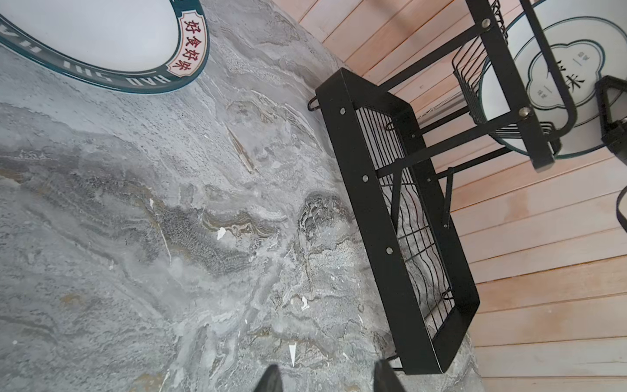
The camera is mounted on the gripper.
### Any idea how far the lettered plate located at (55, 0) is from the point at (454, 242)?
Around 62.9 centimeters

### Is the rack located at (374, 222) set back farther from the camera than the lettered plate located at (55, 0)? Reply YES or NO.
YES

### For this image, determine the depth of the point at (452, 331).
Around 46.2 centimeters

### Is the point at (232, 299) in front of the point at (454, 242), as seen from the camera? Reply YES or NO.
YES

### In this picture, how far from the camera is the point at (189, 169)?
Around 27.7 centimeters

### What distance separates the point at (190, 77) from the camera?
Around 28.5 centimeters

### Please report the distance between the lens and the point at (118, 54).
Around 26.6 centimeters

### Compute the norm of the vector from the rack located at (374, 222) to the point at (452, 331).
Around 24.3 centimeters

